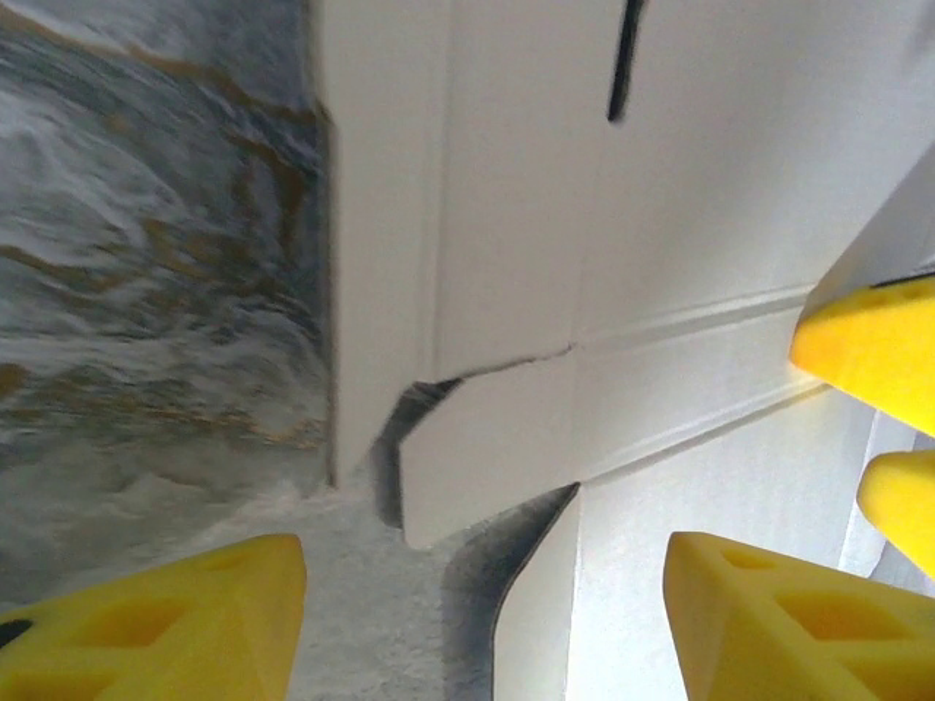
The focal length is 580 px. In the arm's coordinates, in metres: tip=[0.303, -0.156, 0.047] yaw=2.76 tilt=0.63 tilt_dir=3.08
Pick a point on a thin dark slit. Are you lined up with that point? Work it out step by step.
Thin dark slit: pixel (627, 59)
Spot straight below the gripper: (389, 483)
Gap right in the picture: about 0.061 m
Gap up in the picture: about 0.088 m
Picture right, in the arm's axes = (cos(yaw), sin(yaw)) = (cos(2.76), sin(2.76)) = (-0.928, 0.372)
Picture up, in the arm's axes = (-sin(yaw), cos(yaw)) = (-0.372, -0.928)
Move = gap right * picture right + gap up * picture up = 0.061 * (-0.928, 0.372) + 0.088 * (-0.372, -0.928) = (-0.089, -0.059) m
Goal = tip + move = (0.303, -0.156) + (-0.089, -0.059) = (0.214, -0.215) m
Length of the move = sqrt((-0.089)^2 + (-0.059)^2) = 0.107 m
Lined up (within 0.02 m)? 0.107 >= 0.02, so no
